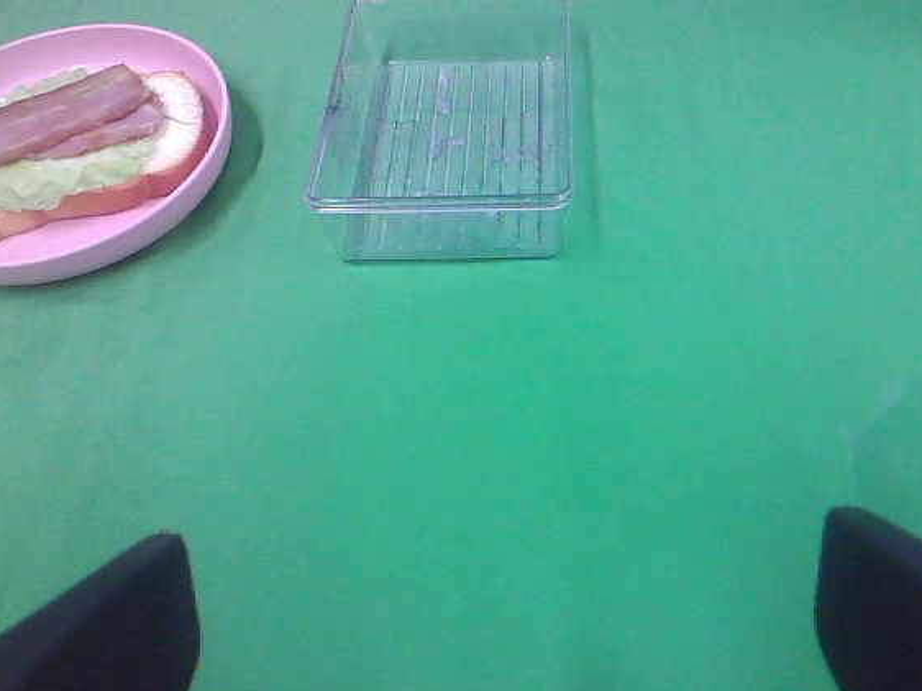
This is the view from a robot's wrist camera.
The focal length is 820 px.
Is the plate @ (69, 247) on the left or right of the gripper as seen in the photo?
left

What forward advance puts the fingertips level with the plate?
0.353 m

